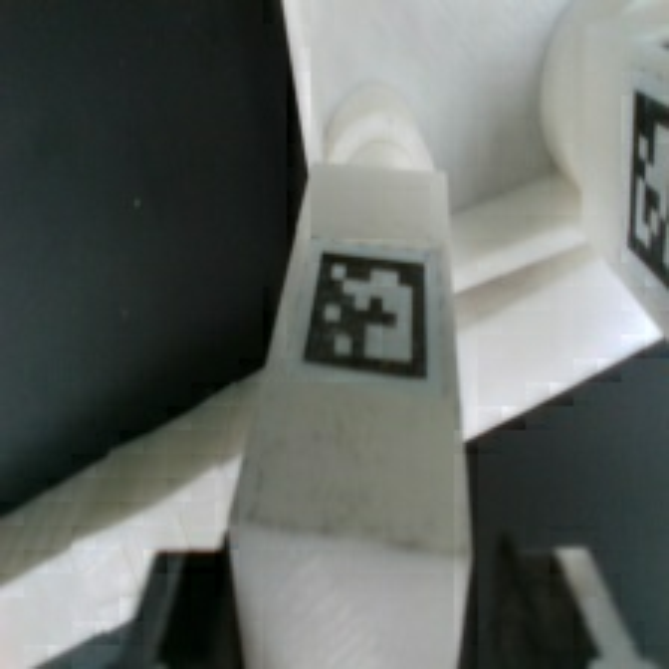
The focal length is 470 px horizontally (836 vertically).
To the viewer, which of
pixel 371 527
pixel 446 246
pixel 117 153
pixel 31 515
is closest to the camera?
pixel 371 527

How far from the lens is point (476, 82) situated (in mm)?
146

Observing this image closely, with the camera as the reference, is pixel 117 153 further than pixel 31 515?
No

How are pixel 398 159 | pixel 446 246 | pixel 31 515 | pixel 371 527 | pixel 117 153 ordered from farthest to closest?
pixel 31 515, pixel 117 153, pixel 398 159, pixel 446 246, pixel 371 527

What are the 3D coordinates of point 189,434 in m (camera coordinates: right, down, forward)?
(-0.052, 0.021, 0.164)

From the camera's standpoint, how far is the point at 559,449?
7.12 inches

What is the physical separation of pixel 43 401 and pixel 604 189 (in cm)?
18.7

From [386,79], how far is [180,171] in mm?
69

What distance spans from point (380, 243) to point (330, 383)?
0.087 feet

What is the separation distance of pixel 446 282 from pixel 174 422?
12.0cm

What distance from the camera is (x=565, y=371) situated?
13.8 centimetres

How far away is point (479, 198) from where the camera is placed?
6.10 inches

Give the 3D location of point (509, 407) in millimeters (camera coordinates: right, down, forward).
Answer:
(50, 13, 140)

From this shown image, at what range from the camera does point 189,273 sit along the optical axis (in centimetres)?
16.3

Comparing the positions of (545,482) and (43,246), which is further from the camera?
(545,482)

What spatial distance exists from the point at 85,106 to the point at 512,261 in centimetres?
13.3

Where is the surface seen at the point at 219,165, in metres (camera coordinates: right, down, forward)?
(-0.039, -0.030, 0.154)

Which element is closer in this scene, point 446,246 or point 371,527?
point 371,527

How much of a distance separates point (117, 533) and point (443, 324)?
117 millimetres

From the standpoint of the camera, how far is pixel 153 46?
145 millimetres

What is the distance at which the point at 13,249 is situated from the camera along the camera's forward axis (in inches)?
6.31

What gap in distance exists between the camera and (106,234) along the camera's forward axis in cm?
15.9

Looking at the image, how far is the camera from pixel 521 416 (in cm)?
17.7
